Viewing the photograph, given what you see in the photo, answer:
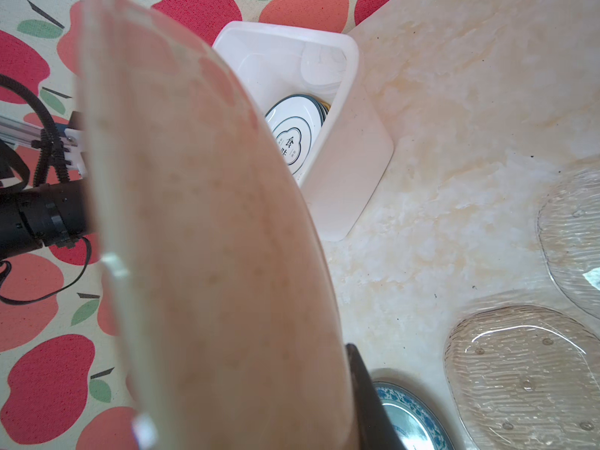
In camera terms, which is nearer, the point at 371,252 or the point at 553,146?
the point at 553,146

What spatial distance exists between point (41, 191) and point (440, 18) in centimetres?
55.6

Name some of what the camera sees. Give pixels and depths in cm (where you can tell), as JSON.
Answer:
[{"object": "blue-patterned plate", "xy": [411, 413], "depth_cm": 30.4}, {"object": "ribbed beige oval plate", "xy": [535, 374], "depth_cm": 23.8}, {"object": "cream plate", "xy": [212, 253]}]

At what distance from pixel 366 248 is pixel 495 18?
0.348 meters

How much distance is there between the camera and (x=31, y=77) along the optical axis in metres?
0.557

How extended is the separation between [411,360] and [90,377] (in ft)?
2.430

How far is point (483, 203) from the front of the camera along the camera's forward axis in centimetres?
28.8

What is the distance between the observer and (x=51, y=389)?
1.989 ft

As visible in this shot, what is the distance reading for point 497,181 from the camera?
0.926ft

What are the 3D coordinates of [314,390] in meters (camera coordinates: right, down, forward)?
(0.004, 0.042, 0.070)

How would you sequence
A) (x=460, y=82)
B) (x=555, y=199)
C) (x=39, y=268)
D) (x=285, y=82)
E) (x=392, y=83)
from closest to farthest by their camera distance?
(x=555, y=199)
(x=460, y=82)
(x=392, y=83)
(x=285, y=82)
(x=39, y=268)

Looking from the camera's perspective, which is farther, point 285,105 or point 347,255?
point 285,105

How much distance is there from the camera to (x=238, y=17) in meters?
0.472

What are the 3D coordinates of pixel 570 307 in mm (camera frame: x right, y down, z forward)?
(269, 77, 228)

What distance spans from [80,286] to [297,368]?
82.6 cm

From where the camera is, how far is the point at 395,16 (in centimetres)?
41.7

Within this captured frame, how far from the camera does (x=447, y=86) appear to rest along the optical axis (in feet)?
1.114

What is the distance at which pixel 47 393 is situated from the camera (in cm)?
60.0
